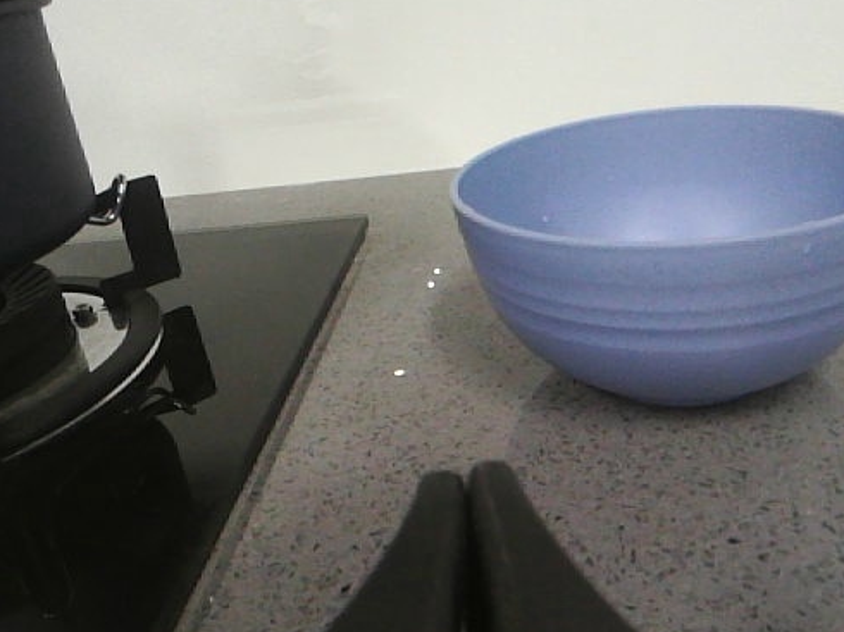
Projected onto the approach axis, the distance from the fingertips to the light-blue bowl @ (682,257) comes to 10.4cm.
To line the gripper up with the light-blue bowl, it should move 5.5cm right and 0.6cm up.
